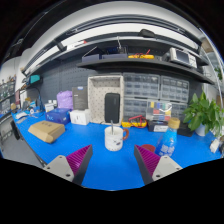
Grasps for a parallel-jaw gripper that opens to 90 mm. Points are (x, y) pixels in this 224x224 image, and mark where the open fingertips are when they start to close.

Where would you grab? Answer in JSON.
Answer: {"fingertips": [[104, 133], [124, 133]]}

